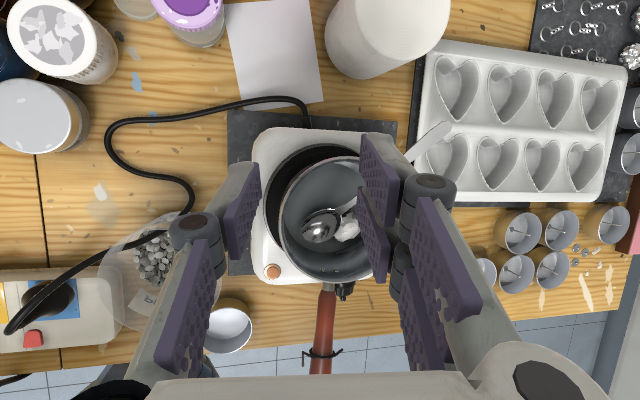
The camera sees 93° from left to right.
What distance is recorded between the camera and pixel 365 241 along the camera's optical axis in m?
0.14

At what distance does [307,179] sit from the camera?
27.1 centimetres

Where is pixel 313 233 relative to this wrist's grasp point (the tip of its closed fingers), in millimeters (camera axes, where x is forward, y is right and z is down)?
(150, -2, 32)

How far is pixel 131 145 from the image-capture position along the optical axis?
0.30 m

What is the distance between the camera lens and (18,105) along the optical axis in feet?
0.79

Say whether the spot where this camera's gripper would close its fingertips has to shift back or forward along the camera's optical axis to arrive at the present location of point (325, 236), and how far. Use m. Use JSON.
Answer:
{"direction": "forward", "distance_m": 0.148}

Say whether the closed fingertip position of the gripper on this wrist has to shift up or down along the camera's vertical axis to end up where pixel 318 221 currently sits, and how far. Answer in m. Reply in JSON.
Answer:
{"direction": "down", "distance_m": 0.021}

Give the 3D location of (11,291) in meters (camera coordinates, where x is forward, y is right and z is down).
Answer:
(0.271, -0.273, 0.081)

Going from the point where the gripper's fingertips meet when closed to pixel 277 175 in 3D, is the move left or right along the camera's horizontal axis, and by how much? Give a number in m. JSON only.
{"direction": "left", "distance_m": 0.033}

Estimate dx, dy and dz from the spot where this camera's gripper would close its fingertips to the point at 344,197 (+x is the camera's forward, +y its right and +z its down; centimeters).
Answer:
(15.3, 2.7, -0.1)

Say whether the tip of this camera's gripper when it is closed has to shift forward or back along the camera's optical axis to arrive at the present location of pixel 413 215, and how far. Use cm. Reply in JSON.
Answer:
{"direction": "back", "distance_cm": 4.0}

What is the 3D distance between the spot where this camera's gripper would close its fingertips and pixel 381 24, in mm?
177

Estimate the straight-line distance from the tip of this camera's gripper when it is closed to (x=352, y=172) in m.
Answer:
0.15

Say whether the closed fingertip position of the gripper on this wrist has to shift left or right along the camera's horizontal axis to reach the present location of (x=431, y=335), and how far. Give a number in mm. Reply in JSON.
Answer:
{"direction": "right", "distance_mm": 32}

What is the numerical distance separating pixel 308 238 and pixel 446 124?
0.485 ft

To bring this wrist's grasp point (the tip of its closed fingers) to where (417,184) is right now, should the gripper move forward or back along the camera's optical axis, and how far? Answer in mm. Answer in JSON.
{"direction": "back", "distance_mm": 41}

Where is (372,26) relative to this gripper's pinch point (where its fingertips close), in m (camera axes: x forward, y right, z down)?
(0.103, 0.044, -0.131)

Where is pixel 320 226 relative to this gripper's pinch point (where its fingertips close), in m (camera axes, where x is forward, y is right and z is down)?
(0.148, 0.005, 0.025)
